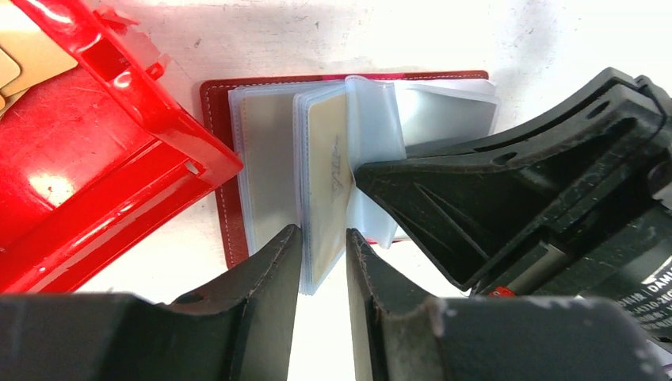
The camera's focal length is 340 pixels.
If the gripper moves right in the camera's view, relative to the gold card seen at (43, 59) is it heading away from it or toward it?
away from it
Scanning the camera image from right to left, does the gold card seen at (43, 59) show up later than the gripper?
yes
